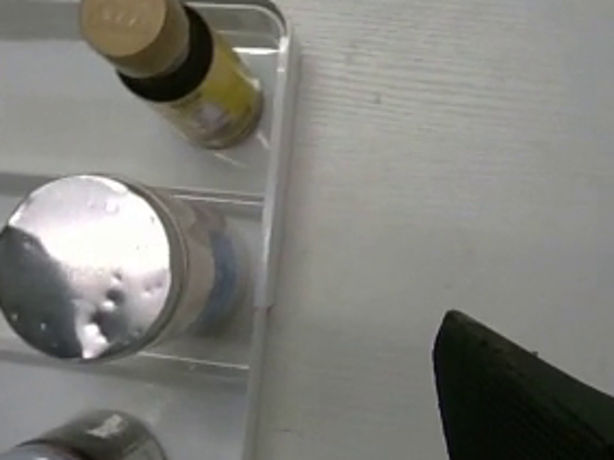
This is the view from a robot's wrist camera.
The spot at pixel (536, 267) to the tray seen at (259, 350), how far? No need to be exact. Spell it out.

thirteen centimetres

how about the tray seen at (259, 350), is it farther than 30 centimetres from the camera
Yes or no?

yes

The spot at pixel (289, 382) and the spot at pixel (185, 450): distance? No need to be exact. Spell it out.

six centimetres

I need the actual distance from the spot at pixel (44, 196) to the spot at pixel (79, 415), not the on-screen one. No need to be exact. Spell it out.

seventeen centimetres

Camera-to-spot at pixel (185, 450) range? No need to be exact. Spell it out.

forty centimetres

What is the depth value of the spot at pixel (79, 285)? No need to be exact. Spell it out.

twenty-five centimetres

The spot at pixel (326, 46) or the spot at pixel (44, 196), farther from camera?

the spot at pixel (326, 46)

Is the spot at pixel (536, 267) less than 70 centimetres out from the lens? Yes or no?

yes

